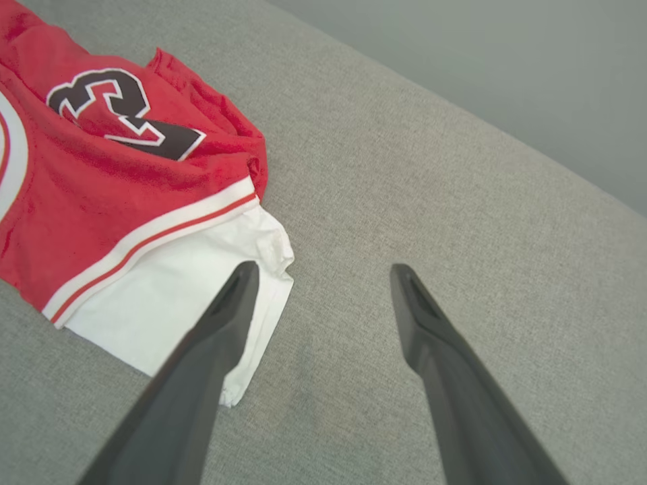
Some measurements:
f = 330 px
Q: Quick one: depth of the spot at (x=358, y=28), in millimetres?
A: 514
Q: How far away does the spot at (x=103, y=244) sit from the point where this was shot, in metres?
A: 0.213
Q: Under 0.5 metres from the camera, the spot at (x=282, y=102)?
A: yes
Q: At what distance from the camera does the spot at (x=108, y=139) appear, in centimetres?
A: 20.3
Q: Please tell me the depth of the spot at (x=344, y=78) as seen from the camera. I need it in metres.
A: 0.324
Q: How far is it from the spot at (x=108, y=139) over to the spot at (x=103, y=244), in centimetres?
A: 6.9
